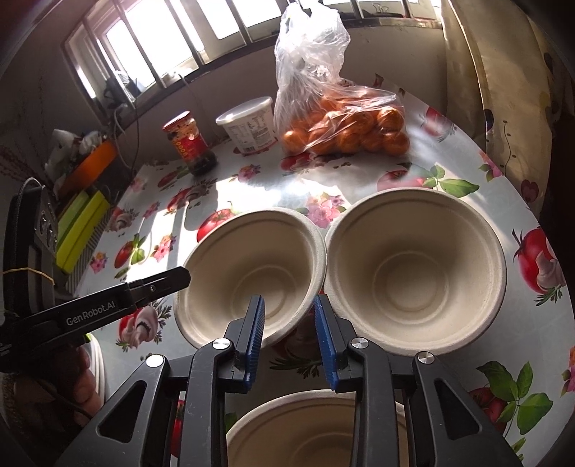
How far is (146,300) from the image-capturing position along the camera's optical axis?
128 millimetres

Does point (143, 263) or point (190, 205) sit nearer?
point (143, 263)

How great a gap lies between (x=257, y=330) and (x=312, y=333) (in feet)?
0.280

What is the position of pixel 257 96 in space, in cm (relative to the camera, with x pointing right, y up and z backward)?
(-7.6, 38.2, -47.4)

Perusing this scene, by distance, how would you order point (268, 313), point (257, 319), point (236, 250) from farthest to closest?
point (236, 250) → point (268, 313) → point (257, 319)

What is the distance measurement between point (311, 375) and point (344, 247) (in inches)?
3.93

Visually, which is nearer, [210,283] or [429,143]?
[210,283]

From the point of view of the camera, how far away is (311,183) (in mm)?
285

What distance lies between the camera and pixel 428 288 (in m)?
0.151

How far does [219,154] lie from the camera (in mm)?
478

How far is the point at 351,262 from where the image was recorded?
0.160 m

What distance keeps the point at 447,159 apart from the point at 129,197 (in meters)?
0.699

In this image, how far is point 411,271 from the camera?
0.164 metres

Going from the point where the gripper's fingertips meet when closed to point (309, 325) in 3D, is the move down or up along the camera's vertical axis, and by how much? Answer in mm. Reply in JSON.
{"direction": "down", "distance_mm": 30}

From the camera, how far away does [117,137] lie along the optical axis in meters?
0.530

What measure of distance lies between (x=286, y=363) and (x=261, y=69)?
0.592m

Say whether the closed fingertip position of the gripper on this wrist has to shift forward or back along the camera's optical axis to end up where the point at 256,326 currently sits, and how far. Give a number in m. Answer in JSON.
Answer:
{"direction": "back", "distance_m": 0.034}

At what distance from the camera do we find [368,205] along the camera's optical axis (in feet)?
0.543

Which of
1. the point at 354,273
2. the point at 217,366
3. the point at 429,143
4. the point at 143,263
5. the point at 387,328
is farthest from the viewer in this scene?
the point at 143,263

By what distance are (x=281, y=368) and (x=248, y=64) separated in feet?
2.001

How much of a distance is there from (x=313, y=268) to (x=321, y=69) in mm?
278

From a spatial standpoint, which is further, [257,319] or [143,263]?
[143,263]

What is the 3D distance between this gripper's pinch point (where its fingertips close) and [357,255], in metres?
0.070

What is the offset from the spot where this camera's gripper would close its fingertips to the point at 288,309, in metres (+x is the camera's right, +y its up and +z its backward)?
(0.000, -0.018, -0.049)

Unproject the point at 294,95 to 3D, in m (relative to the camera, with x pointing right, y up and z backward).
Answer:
(0.012, 0.230, -0.284)

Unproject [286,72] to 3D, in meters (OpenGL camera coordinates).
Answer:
(0.000, 0.257, -0.257)

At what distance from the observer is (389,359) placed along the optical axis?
0.233 feet
